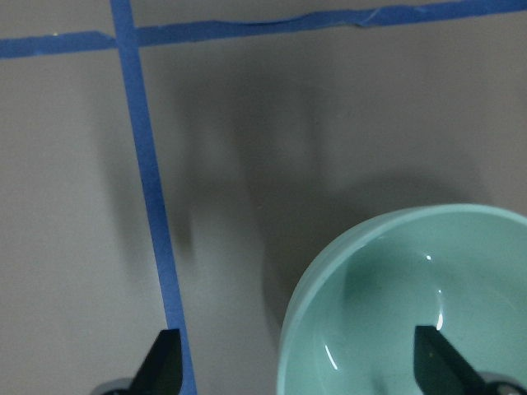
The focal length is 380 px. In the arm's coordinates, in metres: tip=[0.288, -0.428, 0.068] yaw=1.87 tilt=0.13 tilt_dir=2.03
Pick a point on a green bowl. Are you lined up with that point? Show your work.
Green bowl: pixel (443, 267)
Where the gripper would land: (275, 290)
Error right in the image: about 0.094 m
Error up in the image: about 0.012 m
Image right, in the arm's axes = (cos(yaw), sin(yaw)) = (cos(1.87), sin(1.87)) = (-0.295, 0.956)
Image up, in the arm's axes = (-sin(yaw), cos(yaw)) = (-0.956, -0.295)
Move = error right * image right + error up * image up = 0.094 * (-0.295, 0.956) + 0.012 * (-0.956, -0.295) = (-0.039, 0.086) m
Target = tip + move = (0.288, -0.428) + (-0.039, 0.086) = (0.249, -0.342) m
Length of the move = sqrt((-0.039)^2 + 0.086^2) = 0.094 m
Lined up (within 0.02 m)? 0.094 >= 0.02, so no
